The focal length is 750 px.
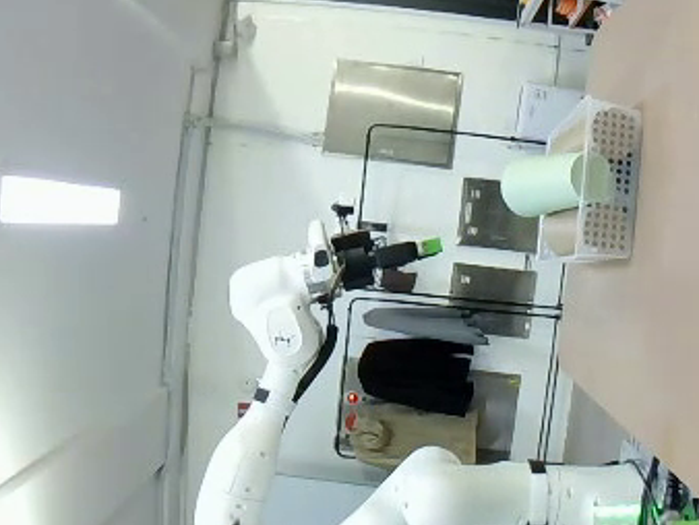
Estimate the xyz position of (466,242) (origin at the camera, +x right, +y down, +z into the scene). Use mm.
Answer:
(667, -115, 4291)

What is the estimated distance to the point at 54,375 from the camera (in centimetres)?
291.3

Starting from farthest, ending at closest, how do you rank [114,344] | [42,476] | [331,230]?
[114,344], [42,476], [331,230]

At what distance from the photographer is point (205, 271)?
4476mm

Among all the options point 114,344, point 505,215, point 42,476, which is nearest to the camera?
point 42,476

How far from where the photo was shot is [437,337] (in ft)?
13.88

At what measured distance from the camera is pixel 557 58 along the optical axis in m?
4.21

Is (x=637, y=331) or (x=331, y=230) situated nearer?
(x=637, y=331)

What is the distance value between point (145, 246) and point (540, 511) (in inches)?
123.11

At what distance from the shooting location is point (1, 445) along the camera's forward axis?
2.51 metres

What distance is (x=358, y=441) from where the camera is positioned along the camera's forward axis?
4.15 meters

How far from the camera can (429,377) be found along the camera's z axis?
411.8 cm

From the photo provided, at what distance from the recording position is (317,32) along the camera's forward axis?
4.38m

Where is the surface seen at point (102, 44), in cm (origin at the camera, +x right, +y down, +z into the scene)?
(-104.2, -91.1, 295.5)

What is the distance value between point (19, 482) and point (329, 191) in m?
2.42

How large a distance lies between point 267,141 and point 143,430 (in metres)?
1.80

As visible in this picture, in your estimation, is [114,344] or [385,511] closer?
[385,511]

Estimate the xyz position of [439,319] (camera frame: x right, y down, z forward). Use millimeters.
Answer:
(510, 323, 4267)

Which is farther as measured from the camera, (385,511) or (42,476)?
(42,476)

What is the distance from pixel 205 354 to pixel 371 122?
168.2 centimetres

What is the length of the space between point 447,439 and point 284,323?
3.11 m

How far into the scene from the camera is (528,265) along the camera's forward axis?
426.1cm

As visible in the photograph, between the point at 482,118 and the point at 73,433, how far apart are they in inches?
108.89
